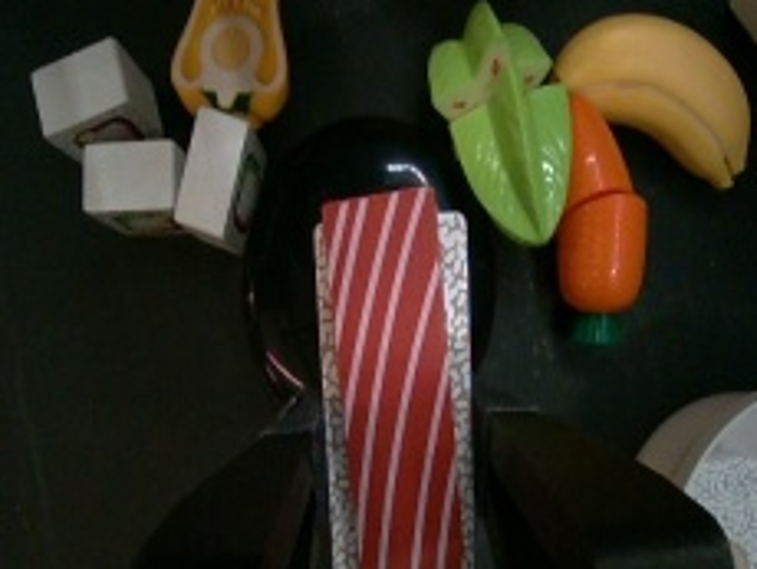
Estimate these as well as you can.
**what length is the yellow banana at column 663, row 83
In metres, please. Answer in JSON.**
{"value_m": 0.082}

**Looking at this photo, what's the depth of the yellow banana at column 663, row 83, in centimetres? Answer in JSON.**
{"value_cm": 21.9}

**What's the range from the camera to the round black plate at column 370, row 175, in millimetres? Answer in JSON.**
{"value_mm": 230}

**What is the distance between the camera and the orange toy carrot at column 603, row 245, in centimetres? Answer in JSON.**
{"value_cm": 20.9}

